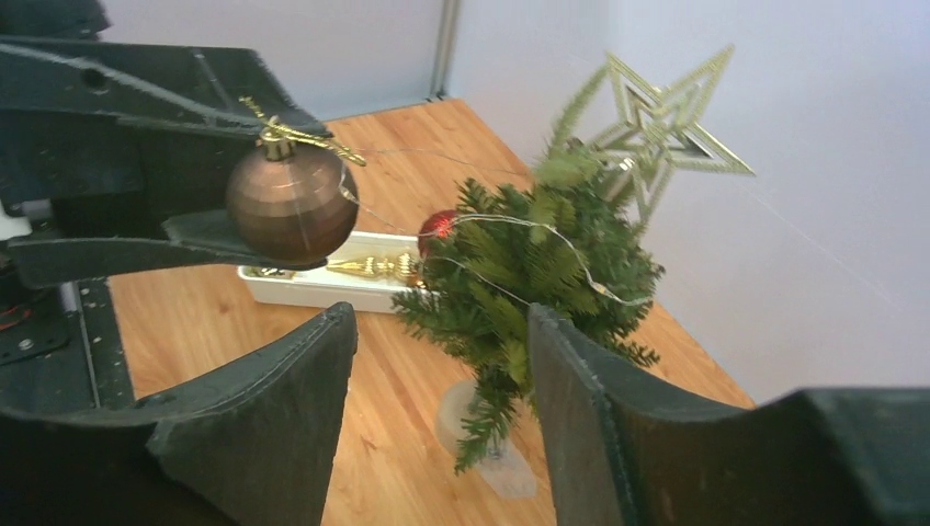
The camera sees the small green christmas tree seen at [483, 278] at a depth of 307 mm.
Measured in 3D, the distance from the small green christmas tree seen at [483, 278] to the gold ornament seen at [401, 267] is 370 mm.
